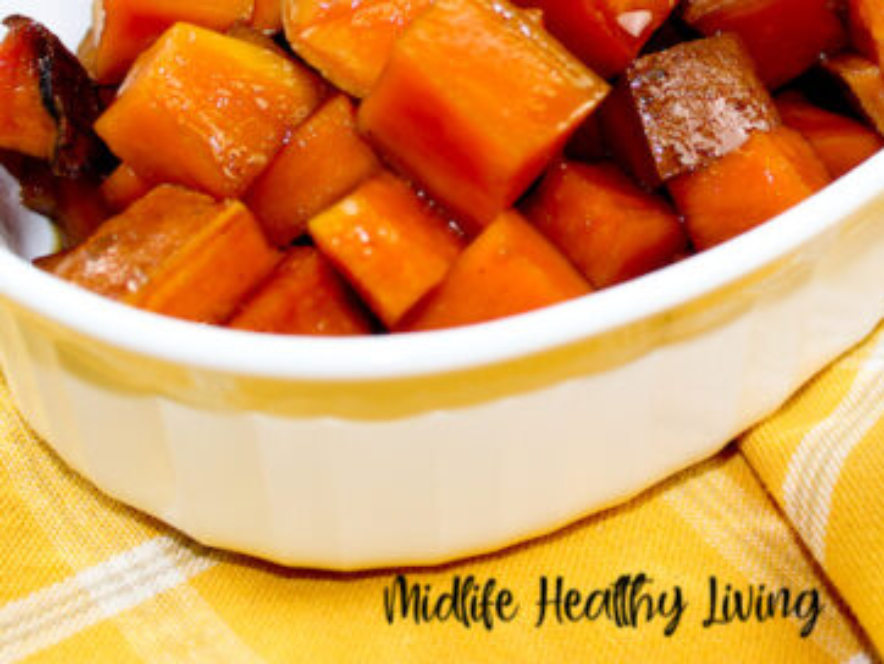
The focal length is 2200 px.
**Question:** What would you say the width of the sweet potato cube at pixel (477, 101) is? Measure in meters.
**Answer:** 0.026 meters

